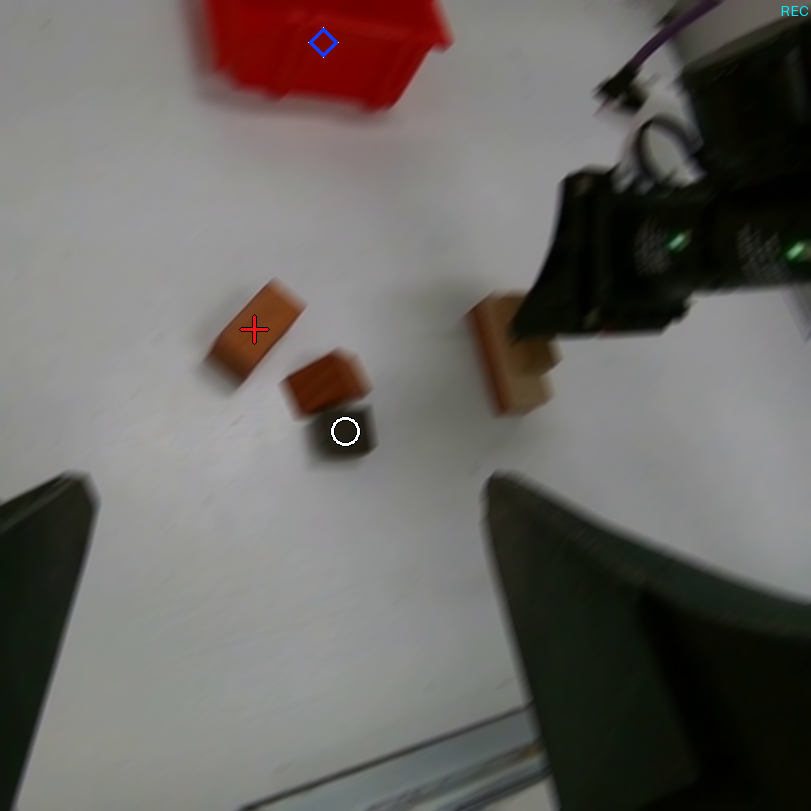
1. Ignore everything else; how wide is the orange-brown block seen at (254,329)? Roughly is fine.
~3 cm
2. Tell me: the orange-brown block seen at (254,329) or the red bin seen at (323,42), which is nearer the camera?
The orange-brown block
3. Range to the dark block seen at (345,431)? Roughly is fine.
~43 cm
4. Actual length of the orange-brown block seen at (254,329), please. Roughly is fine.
~6 cm
